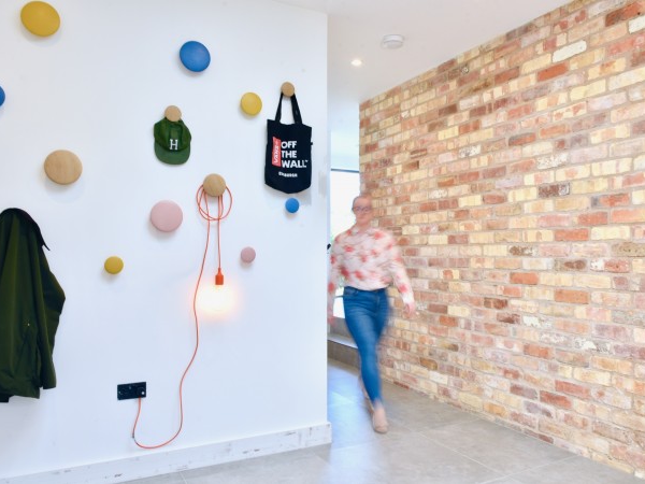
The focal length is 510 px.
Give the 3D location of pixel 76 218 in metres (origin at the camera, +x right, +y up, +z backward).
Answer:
(-1.05, 0.10, -2.19)

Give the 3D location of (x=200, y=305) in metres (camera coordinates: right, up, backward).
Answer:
(-0.58, -0.30, -2.43)

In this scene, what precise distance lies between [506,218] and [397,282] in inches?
30.1

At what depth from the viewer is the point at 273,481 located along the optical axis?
223 centimetres

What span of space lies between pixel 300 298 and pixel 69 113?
1375mm

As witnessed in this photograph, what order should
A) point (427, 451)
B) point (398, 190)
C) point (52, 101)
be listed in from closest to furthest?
point (52, 101) < point (427, 451) < point (398, 190)

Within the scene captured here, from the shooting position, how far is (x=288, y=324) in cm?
264

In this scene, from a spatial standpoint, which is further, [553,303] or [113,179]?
[553,303]

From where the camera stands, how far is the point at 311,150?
106 inches

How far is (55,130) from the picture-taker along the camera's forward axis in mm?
2158

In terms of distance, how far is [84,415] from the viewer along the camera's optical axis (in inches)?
86.0

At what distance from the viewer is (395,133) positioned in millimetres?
3905

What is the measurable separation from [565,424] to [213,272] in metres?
1.94

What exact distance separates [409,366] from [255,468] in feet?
5.40

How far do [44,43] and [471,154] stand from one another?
238 centimetres

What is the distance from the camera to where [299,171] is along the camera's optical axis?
2.64m

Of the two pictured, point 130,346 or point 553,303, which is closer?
point 130,346

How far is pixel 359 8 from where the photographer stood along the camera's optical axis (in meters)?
2.74

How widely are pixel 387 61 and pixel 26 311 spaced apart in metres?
2.62

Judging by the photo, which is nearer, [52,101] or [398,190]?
[52,101]

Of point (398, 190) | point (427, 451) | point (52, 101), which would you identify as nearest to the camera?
point (52, 101)

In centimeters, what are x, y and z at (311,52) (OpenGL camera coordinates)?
(-6, 101, -272)

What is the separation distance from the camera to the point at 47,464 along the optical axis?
6.95ft
